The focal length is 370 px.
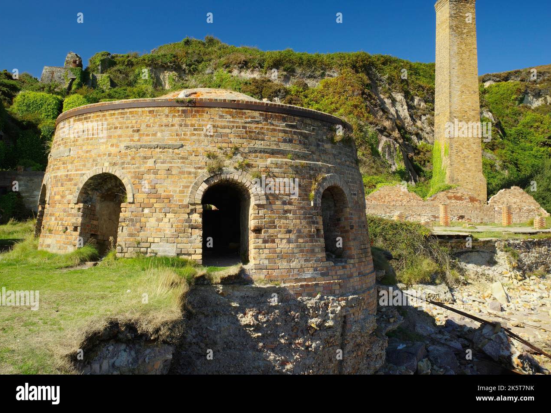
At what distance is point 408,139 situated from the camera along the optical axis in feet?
111

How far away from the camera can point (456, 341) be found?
39.9 feet

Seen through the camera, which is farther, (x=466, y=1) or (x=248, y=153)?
(x=466, y=1)

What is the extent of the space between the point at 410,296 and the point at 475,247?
539cm

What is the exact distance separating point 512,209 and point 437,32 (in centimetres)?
1474

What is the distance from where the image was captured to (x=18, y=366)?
151 inches

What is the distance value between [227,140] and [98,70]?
116 ft

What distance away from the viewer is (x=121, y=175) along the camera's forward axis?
7492 millimetres

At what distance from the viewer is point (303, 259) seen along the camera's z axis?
7.59 metres

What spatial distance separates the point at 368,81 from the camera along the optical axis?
3267cm

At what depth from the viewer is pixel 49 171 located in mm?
9165

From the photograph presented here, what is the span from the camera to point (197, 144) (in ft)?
24.5

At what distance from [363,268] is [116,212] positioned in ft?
20.4

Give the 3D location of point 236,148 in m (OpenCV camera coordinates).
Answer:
(-0.81, -1.20, 7.59)

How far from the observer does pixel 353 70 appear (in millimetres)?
33447

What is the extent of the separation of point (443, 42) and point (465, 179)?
1066 cm

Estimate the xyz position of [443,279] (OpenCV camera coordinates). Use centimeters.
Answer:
(779, 337, 1698)

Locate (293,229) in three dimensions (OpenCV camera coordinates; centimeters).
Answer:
(37, 48, 761)

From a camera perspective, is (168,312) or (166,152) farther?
(166,152)

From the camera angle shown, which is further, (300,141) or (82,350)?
(300,141)

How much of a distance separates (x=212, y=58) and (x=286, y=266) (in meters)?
32.5

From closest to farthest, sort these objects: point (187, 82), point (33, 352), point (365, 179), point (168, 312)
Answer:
point (33, 352) → point (168, 312) → point (365, 179) → point (187, 82)

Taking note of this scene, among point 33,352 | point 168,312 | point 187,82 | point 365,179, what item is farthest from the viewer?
point 187,82
